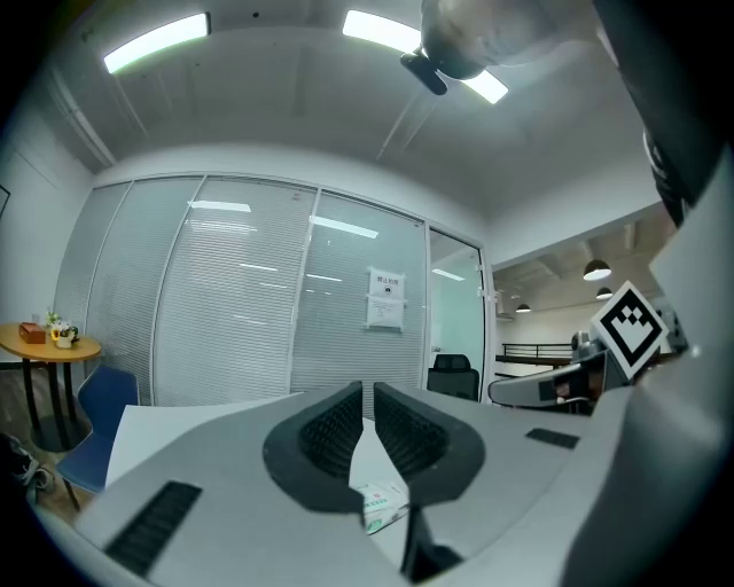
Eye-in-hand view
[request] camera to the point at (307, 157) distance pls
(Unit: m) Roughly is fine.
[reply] 1.5m
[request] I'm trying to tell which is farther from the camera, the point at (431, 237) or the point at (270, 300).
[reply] the point at (431, 237)
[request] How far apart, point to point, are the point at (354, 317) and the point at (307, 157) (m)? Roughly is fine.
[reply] 1.7m
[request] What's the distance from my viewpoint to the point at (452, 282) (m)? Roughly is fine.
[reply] 1.9m
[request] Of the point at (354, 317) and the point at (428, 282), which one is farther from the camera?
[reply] the point at (428, 282)
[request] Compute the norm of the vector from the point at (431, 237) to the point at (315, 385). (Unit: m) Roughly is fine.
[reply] 1.9m
